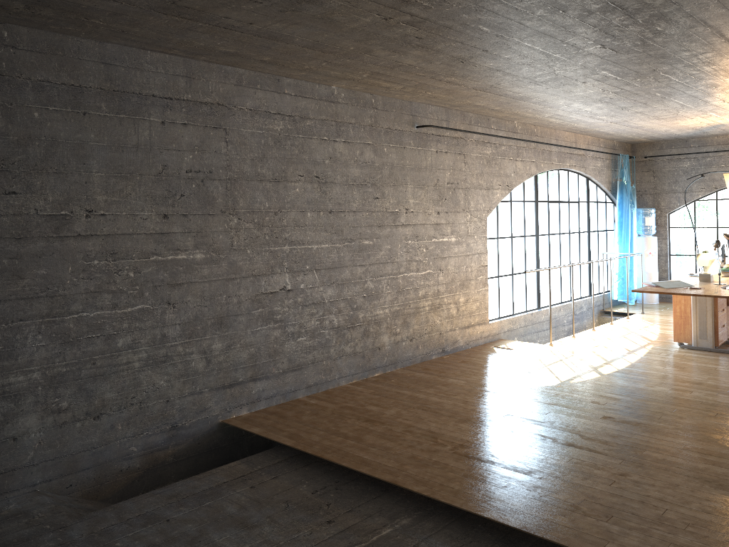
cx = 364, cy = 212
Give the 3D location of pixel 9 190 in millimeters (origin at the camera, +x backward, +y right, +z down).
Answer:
(-3454, -1951, -120)

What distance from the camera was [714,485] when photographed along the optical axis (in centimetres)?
323

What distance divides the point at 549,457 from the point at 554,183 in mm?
32939

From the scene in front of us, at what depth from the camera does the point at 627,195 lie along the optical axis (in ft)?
30.9

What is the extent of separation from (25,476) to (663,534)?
3.27 metres

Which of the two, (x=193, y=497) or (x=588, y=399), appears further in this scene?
(x=588, y=399)

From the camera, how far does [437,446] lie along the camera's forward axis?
12.6 feet

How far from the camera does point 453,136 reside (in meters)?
6.53

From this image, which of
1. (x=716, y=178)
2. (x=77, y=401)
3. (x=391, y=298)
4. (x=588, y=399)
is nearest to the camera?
(x=77, y=401)

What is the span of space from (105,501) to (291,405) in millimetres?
1419

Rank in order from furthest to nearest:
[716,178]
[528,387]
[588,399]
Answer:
[716,178] > [528,387] > [588,399]

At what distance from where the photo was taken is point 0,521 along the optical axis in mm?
3154

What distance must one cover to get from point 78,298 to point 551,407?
3297mm

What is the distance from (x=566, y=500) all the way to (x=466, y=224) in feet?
12.5

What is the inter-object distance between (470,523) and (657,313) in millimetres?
6685

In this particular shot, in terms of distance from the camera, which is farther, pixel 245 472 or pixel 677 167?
pixel 677 167

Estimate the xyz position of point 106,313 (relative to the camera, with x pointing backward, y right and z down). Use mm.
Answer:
(-3834, -1575, 618)

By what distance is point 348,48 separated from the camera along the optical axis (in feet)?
13.5

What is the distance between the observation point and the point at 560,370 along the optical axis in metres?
5.67

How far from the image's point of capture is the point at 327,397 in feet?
16.3

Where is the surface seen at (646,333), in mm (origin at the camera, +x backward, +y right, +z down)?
(-7295, 3269, 1407)

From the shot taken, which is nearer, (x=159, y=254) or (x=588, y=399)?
(x=159, y=254)

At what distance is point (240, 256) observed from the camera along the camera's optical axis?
4561mm
